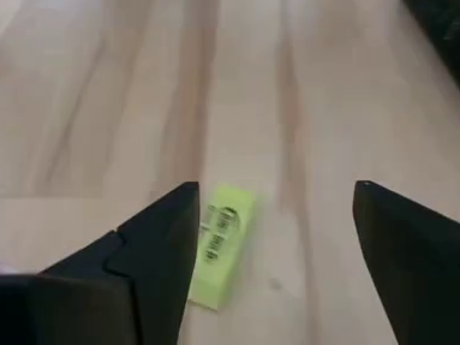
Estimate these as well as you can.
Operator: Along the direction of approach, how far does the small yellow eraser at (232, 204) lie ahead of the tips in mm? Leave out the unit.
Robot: 51
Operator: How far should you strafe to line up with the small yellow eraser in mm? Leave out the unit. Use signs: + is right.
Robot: -13
